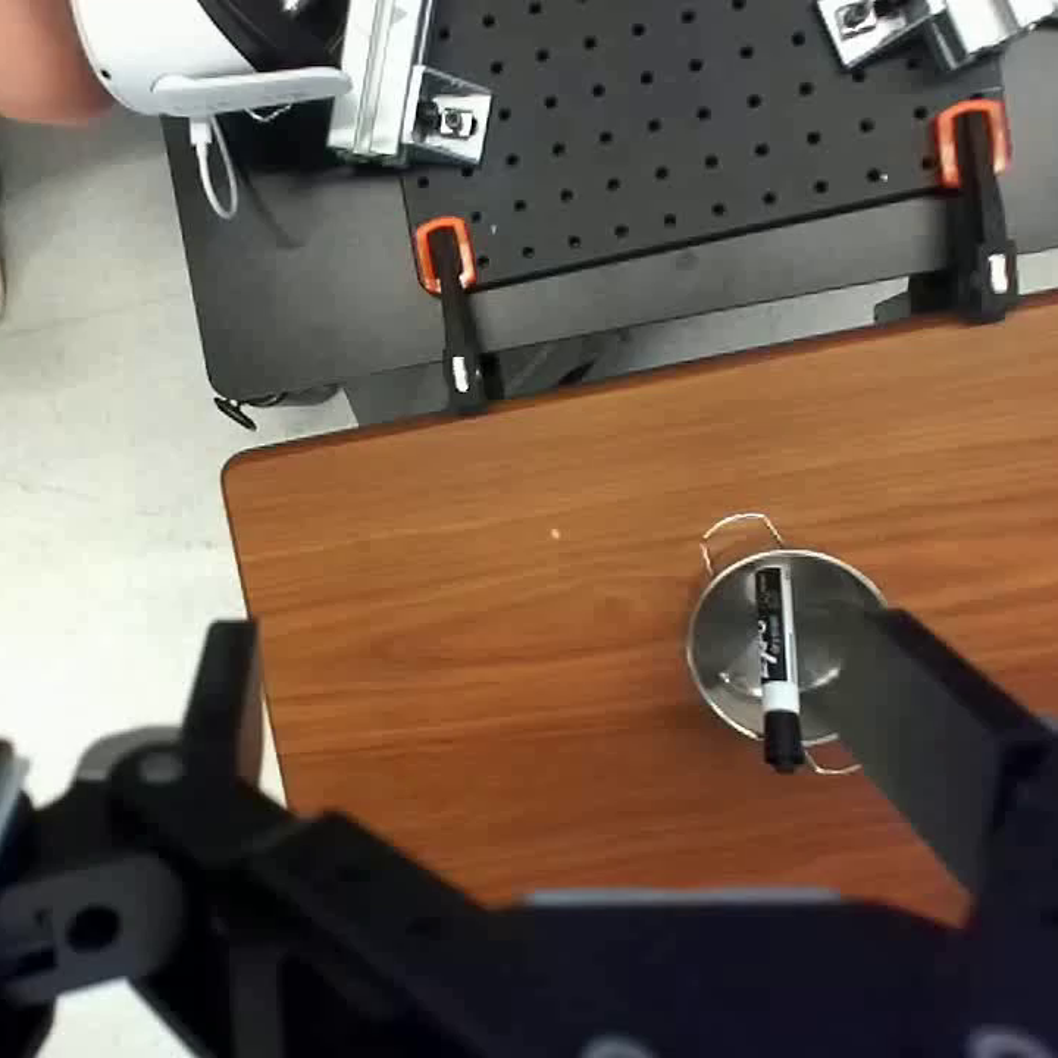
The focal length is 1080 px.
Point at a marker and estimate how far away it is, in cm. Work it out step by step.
Location: (785, 754)
Endpoints: (770, 566), (785, 774)
Size in the image = √((785 − 770)² + (774 − 566)²) = 209 px
Real size ≈ 10.6 cm
Distance = focal length × real size ÷ size in the image = 1080 × 10.6 ÷ 209 = 54.8 cm
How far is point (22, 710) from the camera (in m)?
1.607
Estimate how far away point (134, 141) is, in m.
1.461
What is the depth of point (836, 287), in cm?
57.7
